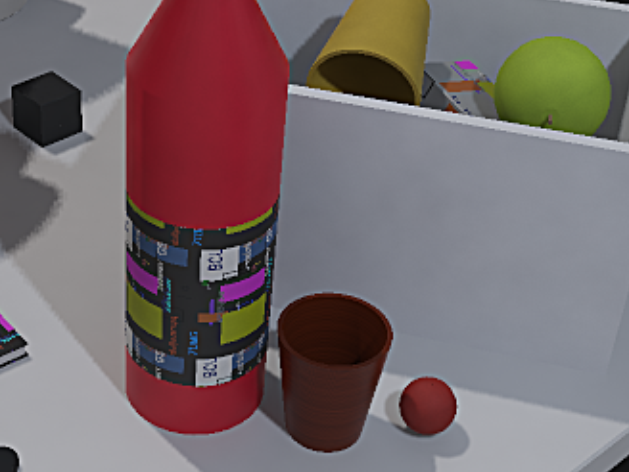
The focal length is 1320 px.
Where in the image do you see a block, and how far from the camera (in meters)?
(46,108), 1.025 meters

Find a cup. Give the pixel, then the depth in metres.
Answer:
[330,392], 0.766 metres

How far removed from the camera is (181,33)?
665 millimetres

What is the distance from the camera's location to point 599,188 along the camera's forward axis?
80.3cm

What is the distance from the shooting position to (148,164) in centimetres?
70.2

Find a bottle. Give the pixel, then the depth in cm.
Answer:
(202, 192), 70.0 cm

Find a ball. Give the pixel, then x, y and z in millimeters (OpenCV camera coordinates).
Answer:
[428, 405], at (68, 101, 803)

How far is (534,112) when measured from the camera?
0.855 metres

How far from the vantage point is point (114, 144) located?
1055mm

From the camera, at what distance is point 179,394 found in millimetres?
788

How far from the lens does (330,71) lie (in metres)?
0.898

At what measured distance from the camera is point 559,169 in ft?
2.628

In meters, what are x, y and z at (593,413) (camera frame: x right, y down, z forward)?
(0.175, 0.111, 0.853)
